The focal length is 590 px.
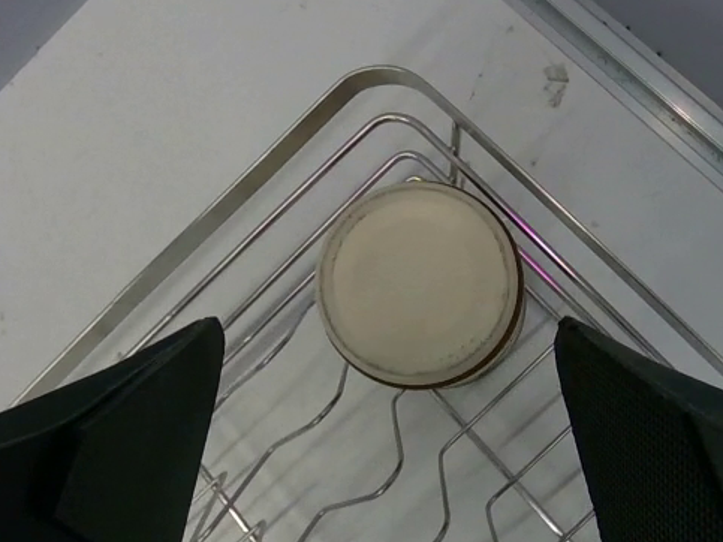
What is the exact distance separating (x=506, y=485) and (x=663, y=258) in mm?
127

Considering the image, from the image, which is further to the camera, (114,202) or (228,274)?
(114,202)

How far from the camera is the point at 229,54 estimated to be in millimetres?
335

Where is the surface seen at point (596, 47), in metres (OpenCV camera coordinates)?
(0.125, -0.119, 0.303)

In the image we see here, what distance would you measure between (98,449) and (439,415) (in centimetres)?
21.4

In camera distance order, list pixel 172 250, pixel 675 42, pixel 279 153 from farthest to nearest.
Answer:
pixel 675 42
pixel 172 250
pixel 279 153

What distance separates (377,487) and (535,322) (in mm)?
110

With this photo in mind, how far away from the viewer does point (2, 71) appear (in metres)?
0.377

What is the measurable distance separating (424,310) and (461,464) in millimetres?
130

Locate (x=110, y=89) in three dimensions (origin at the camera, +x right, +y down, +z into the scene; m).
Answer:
(-0.150, -0.109, 0.353)

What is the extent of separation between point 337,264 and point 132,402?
0.318ft

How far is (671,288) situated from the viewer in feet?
0.871

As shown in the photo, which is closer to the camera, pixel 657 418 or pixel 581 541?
pixel 657 418

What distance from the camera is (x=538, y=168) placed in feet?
0.938

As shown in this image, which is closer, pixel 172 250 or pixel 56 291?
pixel 172 250

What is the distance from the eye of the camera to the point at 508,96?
29.3 centimetres

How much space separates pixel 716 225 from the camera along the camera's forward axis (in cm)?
26.3

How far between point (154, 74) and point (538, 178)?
22.8cm

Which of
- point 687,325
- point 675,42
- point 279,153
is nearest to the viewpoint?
point 279,153

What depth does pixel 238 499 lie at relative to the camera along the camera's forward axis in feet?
1.007

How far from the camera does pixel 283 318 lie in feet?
1.016

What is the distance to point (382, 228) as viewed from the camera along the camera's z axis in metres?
0.187

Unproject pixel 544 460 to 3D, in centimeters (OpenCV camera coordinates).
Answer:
(8.5, 8.8, 27.0)
